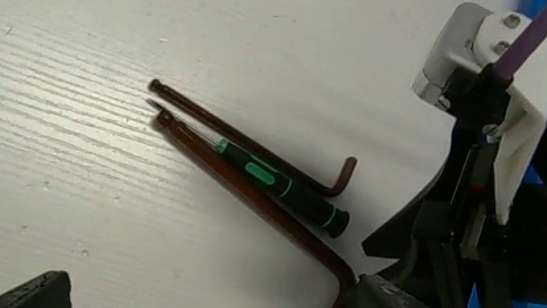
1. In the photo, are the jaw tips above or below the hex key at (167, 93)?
Below
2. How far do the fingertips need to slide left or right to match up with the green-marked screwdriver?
Right: 0.048 m
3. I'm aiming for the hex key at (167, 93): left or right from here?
Left
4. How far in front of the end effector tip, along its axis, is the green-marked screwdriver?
0.137 m
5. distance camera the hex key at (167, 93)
0.301 m
